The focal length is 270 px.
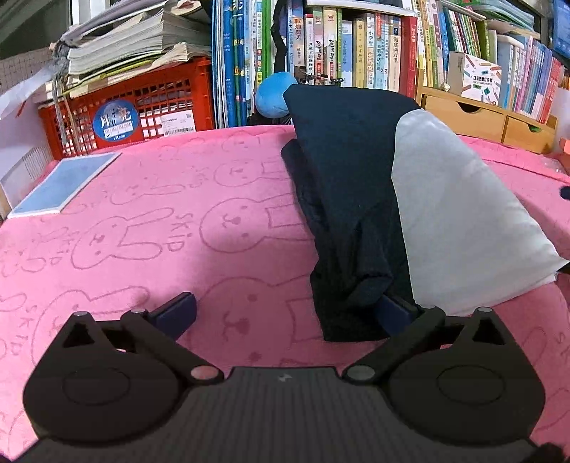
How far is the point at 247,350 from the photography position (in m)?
0.14

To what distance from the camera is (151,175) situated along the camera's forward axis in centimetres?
30.8

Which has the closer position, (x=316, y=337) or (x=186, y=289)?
(x=316, y=337)

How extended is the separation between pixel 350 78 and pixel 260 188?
1.061ft

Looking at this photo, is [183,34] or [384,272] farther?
[183,34]

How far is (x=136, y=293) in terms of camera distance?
16.5cm

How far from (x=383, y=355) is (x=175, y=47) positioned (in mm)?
375

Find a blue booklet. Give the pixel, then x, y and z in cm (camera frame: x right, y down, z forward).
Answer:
(68,185), at (-33.5, -7.1, 31.0)

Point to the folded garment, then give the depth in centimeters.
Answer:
[356,199], 17.0 centimeters

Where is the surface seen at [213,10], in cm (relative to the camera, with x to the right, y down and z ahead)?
(-10.8, -34.1, 29.5)

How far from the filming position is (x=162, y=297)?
0.535ft

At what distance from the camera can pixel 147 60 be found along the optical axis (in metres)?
0.26

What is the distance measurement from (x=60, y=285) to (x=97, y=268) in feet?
0.14

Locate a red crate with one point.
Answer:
(143, 107)

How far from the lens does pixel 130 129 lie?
389 mm

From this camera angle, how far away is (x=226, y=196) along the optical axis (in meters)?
0.26

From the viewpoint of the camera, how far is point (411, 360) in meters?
0.06

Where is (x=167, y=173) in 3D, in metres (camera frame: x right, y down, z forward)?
(-0.147, -0.073, 0.308)

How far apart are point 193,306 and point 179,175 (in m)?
0.21

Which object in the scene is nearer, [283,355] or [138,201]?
[283,355]

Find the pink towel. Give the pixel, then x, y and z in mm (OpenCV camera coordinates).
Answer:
(150, 228), at (-122, -2, 223)
